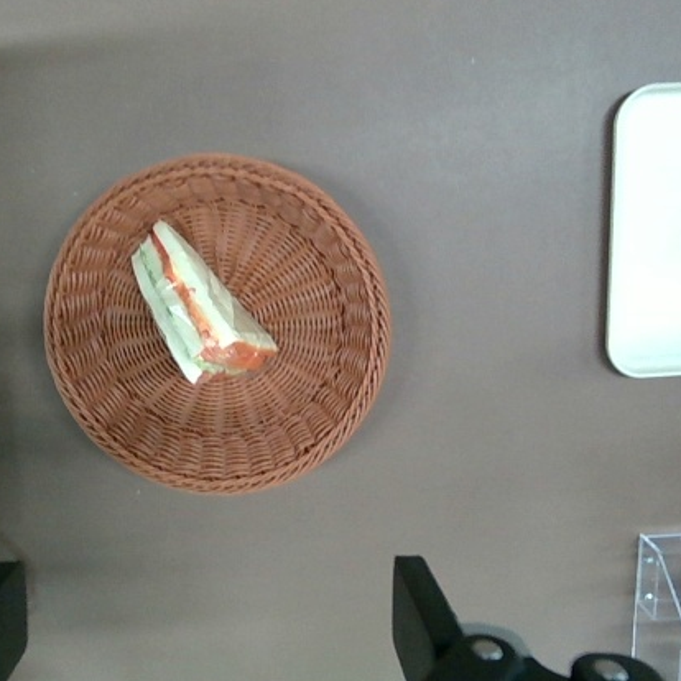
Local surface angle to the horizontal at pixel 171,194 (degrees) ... 58
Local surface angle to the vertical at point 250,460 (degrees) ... 39
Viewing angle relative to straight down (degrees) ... 13
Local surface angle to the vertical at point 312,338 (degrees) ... 87
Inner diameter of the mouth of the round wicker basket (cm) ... 27.5
